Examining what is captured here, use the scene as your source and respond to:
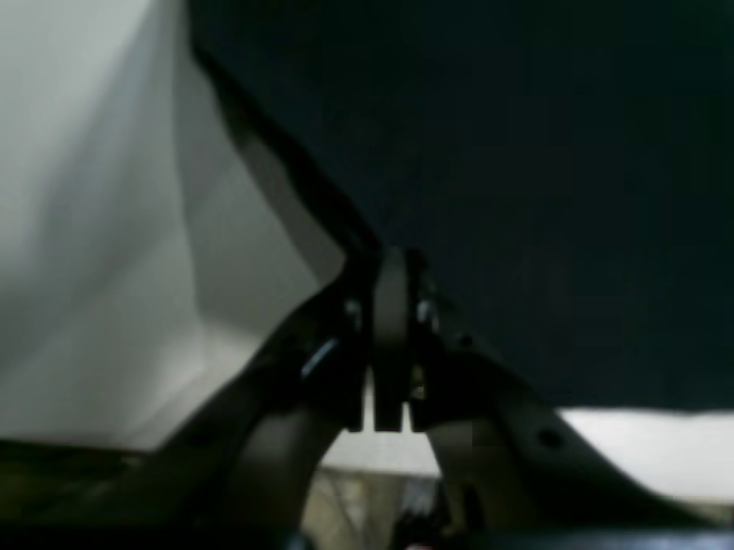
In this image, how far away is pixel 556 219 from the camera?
0.540 feet

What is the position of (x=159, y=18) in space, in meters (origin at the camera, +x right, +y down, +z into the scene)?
(-0.083, -0.103, 0.175)

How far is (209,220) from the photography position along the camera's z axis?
6.92 inches

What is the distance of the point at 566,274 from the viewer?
166 mm

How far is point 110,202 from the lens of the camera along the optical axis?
16.9 cm

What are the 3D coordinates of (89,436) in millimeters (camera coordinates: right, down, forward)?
(-108, 63, 167)

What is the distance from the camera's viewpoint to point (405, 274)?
10.2 centimetres

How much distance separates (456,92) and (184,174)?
0.112 meters

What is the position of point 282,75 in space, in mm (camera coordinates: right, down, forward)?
(-34, -80, 173)

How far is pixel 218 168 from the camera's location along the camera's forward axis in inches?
6.96

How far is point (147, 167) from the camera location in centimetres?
17.2

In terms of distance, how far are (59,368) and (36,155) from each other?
82 mm

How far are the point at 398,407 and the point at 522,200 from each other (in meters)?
0.104

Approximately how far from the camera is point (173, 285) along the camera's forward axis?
0.566ft

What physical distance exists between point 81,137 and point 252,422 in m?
0.158

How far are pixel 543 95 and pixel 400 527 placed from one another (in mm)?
868

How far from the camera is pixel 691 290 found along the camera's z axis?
169 millimetres

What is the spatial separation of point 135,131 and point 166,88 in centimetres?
2.2
